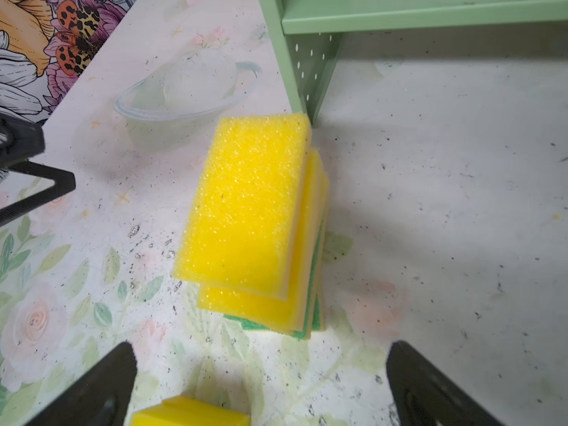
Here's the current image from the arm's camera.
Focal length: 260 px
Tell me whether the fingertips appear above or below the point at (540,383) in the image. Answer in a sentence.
In the image, the fingertips are above the point at (540,383).
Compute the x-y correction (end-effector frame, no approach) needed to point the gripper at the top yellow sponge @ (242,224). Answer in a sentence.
1.0 centimeters to the left and 0.9 centimeters up should do it.
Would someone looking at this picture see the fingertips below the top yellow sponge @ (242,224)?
Yes.
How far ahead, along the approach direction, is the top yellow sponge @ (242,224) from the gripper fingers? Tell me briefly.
Roughly 7.3 centimeters.
